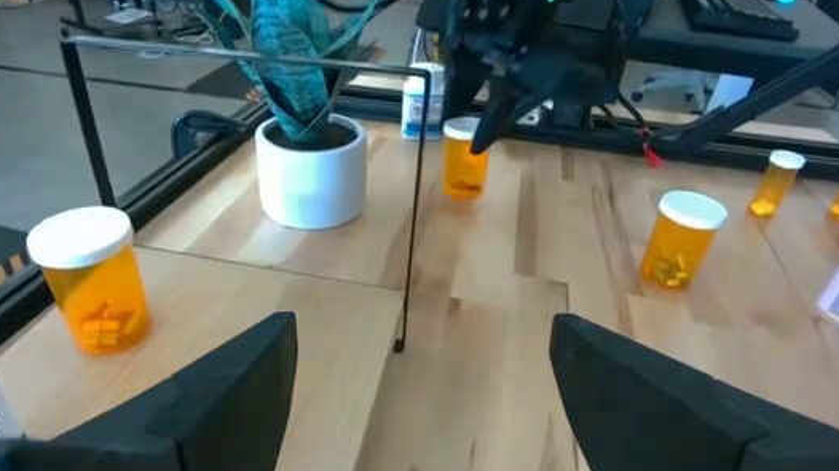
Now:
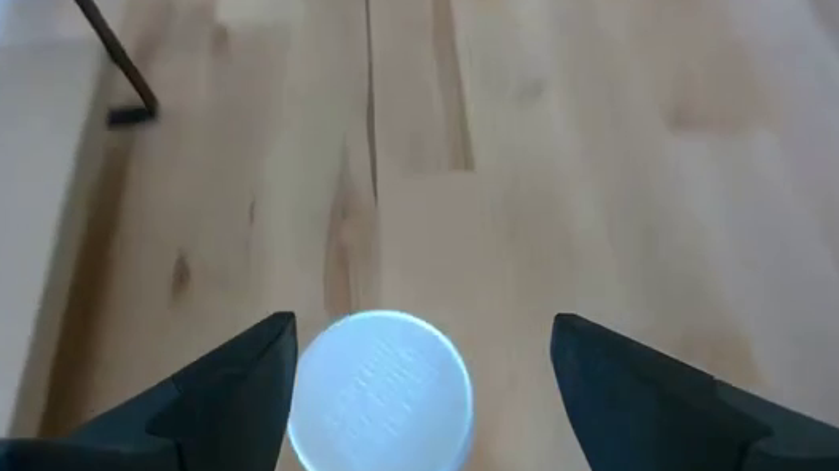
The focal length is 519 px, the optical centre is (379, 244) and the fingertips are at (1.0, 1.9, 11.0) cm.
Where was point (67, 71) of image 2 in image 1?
[378, 306]
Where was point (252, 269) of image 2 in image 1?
out of view
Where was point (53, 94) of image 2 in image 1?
[366, 320]
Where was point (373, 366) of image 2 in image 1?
out of view
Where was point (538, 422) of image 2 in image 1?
out of view
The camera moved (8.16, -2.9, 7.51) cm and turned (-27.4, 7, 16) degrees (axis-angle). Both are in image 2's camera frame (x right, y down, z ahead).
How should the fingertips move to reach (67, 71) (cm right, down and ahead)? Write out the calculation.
Match in image 1: (378, 306)
Lens distortion: small
With the camera's turn undone = (378, 306) rotated by (27.4, -7, -16) degrees = (294, 59)
Disparity in x = 294 - 67 = 227 px
Pixels from centre = 294 - 379 = -85 px
Depth = (focal length * move right - pixels from centre * move ahead) / disparity = (519 * 8.16 - (-85) * 7.51) / 227 = (4235.04 - (-638.35)) / 227 = 4873.39 / 227 = 21.5 cm
Right of the camera: about -13.1 cm
Down from the camera: about -7.3 cm
Offset = (right, down, depth) - fingertips = (-13.1, -7.3, 21.5) - (1.0, 1.9, 11.0) = (-14.1, -9.2, 10.5) cm
Between the fingers? no
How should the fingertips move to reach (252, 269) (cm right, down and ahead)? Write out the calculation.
Match in image 1: out of view, so can't triangulate
Depth by eye: about 21.7 cm
Right of the camera = (x - centre x) * depth / focal length = (252 - 379) * 21.7 / 519 = -5.3 cm
Down from the camera = (y - centre y) * depth / focal length = (269 - 244) * 21.7 / 519 = 1.0 cm
Offset = (right, down, depth) - fingertips = (-5.3, 1.0, 21.7) - (1.0, 1.9, 11.0) = (-6.3, -0.9, 10.7) cm
Between the fingers? no
